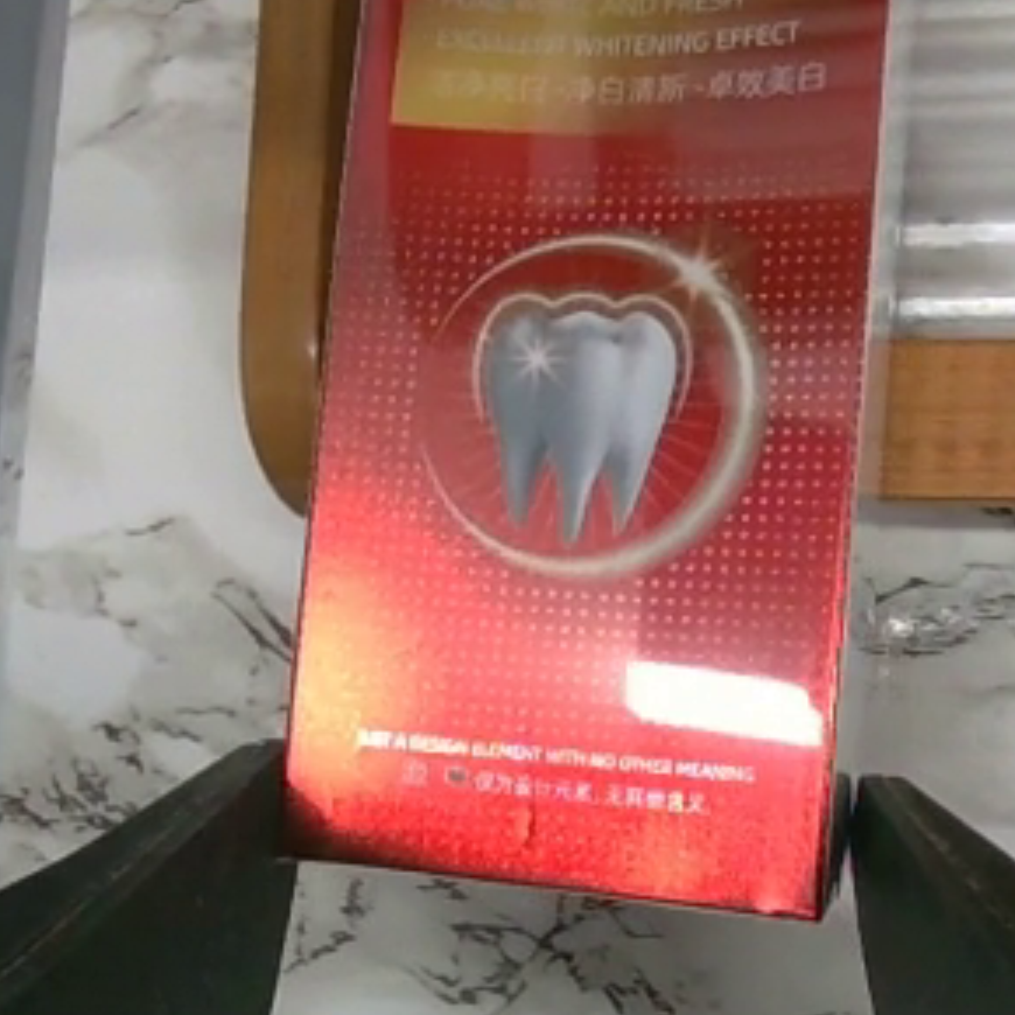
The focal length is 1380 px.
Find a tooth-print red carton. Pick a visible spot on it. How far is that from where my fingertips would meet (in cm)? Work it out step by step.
Where the fingertips would meet: at (562, 809), depth ≈ 14.9 cm
Tooth-print red carton: at (617, 215), depth ≈ 13.5 cm
Forward = object depth - fingertip depth = 13.5 - 14.9 = -1.4 cm
Right of the fingertips ≈ 0.6 cm
Down from the fingertips ≈ -6.0 cm
Total distance = √(forward² + right² + down²) = √((-1.4)² + 0.6² + (-6.0)²) = 6.2 cm
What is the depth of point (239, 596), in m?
0.21
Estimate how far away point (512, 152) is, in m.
0.14
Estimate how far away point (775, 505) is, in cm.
13.1
